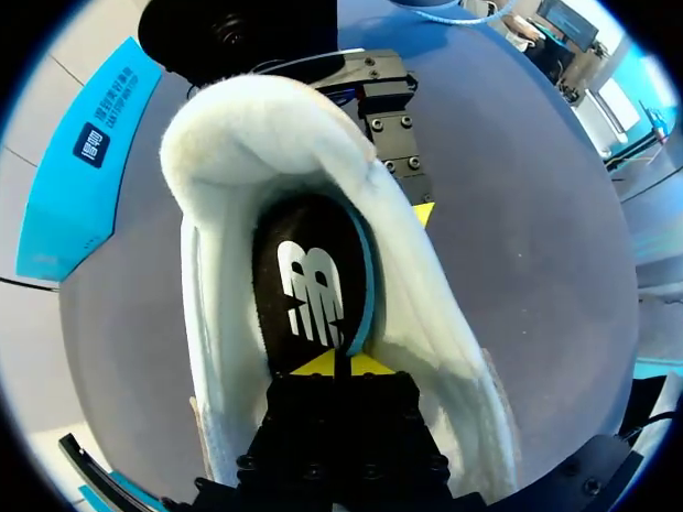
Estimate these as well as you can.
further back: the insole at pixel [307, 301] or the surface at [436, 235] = the surface at [436, 235]
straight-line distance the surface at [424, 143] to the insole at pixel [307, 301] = 14 cm
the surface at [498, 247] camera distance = 14 cm
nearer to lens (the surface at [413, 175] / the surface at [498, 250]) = the surface at [413, 175]
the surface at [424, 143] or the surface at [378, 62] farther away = the surface at [424, 143]
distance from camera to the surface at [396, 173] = 9 cm
